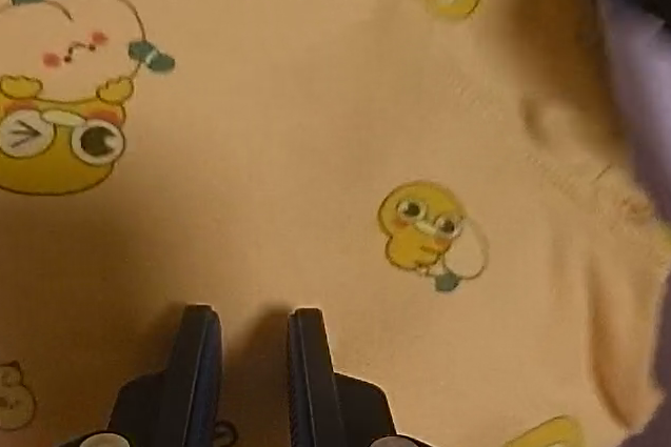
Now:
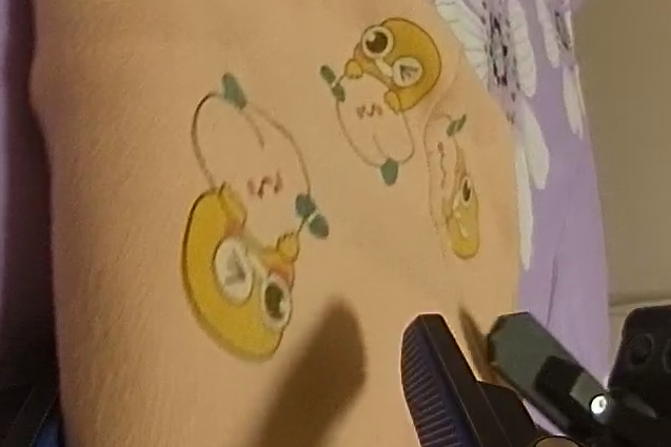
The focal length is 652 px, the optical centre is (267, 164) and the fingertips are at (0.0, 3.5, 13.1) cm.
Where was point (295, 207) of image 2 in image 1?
[127, 54]
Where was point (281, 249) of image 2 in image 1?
[103, 96]
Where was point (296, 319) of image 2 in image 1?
[137, 146]
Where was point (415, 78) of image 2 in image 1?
out of view
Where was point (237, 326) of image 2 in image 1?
[37, 175]
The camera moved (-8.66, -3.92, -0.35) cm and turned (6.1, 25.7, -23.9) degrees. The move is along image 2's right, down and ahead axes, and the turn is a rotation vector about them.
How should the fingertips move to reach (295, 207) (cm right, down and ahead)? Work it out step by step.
Same point in image 1: (127, 54)
Lens distortion: small
With the camera's turn undone = (127, 54) rotated by (-6.1, -25.7, 23.9) degrees = (-162, -16)
Shift in x = -162 − 295 = -457 px
Pixels from centre = -162 − 267 = -429 px
Depth = (focal length × move right − pixels from centre × move ahead) / shift = (652 × (-8.66) − (-429) × (-0.35)) / (-457) = (-5646.32 − 150.15) / (-457) = -5796.47 / (-457) = 12.7 cm
Right of the camera = (x − centre x) × depth / focal length = (295 − 267) × 12.7 / 652 = 0.5 cm
Down from the camera = (y − centre y) × depth / focal length = (207 − 164) × 12.7 / 652 = 0.8 cm
From the fingertips = (right, down, depth) − fingertips = (0.5, 0.8, 12.7) − (0.0, 3.5, 13.1) = (0.5, -2.7, -0.4) cm
Would closing now pinch that exact spot? no
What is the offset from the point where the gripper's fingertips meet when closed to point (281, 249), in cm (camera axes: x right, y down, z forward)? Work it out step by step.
Same point in image 1: (103, 96)
Lens distortion: small
With the camera's turn undone = (103, 96) rotated by (-6.1, -25.7, 23.9) degrees = (-219, 12)
Shift in x = -219 − 281 = -500 px
Pixels from centre = -219 − 267 = -486 px
Depth = (focal length × move right − pixels from centre × move ahead) / shift = (652 × (-8.66) − (-486) × (-0.35)) / (-500) = (-5646.32 − 170.1) / (-500) = -5816.42 / (-500) = 11.6 cm
Right of the camera = (x − centre x) × depth / focal length = (281 − 267) × 11.6 / 652 = 0.2 cm
Down from the camera = (y − centre y) × depth / focal length = (249 − 164) × 11.6 / 652 = 1.5 cm
From the fingertips = (right, down, depth) − fingertips = (0.2, 1.5, 11.6) − (0.0, 3.5, 13.1) = (0.2, -2.0, -1.5) cm
Would closing now pinch that exact spot? no
